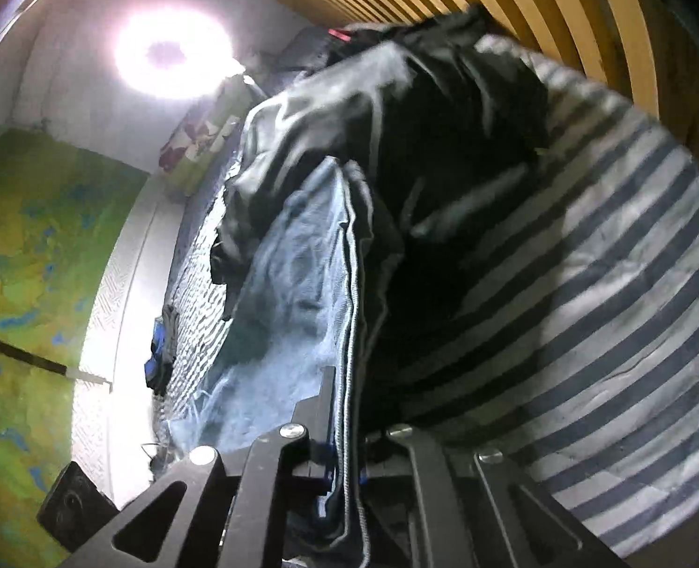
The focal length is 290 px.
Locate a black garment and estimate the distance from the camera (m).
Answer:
(453, 138), 0.170 m

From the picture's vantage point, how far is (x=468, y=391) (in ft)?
0.500

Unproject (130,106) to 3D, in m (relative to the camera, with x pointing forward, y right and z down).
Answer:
(1.154, -1.328, -1.121)

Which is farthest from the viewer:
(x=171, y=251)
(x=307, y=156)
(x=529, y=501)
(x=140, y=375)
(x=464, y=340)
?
(x=171, y=251)

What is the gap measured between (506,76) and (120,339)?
1.446 meters

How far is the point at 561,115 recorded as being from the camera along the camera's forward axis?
144 mm

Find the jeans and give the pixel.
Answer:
(298, 274)

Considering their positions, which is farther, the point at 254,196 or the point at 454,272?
the point at 254,196

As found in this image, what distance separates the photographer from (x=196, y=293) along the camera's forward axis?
2.228 feet

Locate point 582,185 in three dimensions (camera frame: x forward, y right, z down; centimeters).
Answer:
(13.0, 14.4, -6.3)

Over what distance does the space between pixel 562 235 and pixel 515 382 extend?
0.294 ft

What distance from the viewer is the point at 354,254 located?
127 mm

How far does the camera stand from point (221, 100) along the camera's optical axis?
108.6 cm

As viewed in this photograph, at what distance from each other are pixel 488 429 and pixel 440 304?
0.276 ft

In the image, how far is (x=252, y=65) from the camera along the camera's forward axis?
51.9 centimetres

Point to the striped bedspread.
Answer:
(617, 312)

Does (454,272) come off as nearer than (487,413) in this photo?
No

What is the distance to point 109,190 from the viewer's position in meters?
1.245

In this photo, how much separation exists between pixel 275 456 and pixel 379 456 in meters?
0.031

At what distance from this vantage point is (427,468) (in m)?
0.062
